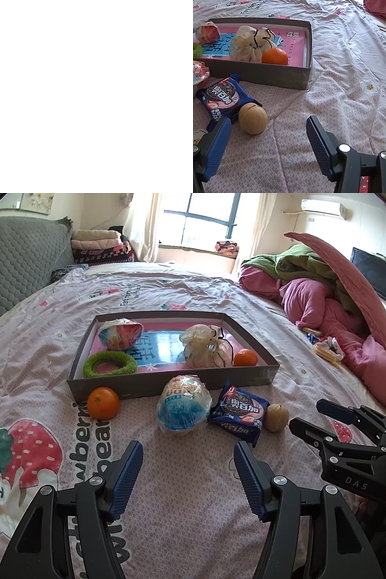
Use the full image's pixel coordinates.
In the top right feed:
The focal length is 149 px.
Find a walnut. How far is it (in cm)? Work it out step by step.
Position in the image: (252, 118)
Endpoints: (238, 112), (266, 126)
Size in pixels = √((266 - 238)² + (126 - 112)²) = 31 px
Real size ≈ 3.2 cm
Distance = focal length · real size / size in pixels = 149 · 3.2 / 31 = 15.4 cm
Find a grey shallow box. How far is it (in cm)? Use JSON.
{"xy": [271, 75], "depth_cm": 21.3}
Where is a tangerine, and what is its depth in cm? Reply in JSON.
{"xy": [275, 56], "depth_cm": 21.1}
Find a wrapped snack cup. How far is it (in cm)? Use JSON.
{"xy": [207, 32], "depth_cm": 30.4}
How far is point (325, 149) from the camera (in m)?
0.075
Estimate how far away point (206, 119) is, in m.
0.175
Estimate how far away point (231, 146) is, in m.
0.146
